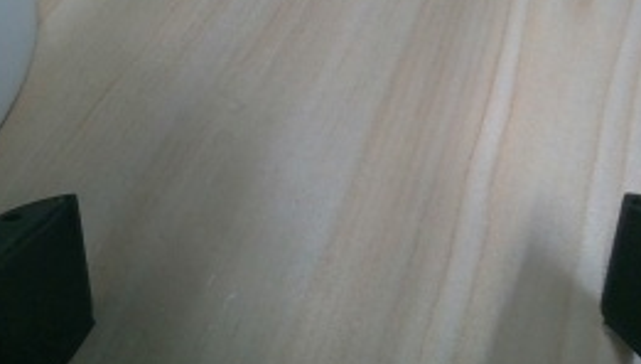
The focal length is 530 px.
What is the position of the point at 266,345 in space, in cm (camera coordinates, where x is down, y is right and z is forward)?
(2.9, -1.0, 9.3)

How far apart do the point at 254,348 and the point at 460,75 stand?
0.075 meters

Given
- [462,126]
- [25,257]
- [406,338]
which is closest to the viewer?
[25,257]

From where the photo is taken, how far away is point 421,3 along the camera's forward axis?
0.434 ft

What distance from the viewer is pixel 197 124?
0.369 ft

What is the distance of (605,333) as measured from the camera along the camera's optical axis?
98 mm

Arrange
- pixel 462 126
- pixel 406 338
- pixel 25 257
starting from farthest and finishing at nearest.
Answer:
1. pixel 462 126
2. pixel 406 338
3. pixel 25 257

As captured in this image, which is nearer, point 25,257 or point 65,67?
point 25,257

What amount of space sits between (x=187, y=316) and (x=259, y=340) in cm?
1.4

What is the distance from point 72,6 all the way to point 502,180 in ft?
0.352

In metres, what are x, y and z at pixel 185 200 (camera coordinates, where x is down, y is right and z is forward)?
(0.004, -0.027, 0.104)

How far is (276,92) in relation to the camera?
11.7cm

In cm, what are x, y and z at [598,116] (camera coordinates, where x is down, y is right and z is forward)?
(-1.4, 6.1, 12.0)

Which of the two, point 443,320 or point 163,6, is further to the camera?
point 163,6

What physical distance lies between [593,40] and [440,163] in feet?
0.174

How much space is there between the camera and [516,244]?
0.105 meters

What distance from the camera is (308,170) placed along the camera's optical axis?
10.9 centimetres

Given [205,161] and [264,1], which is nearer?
[205,161]

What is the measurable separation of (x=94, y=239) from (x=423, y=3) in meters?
0.094

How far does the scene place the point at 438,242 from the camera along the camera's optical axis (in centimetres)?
10.4

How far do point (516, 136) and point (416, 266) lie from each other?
0.038 m

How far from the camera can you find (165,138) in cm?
11.0

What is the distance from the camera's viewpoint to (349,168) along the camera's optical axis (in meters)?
0.110
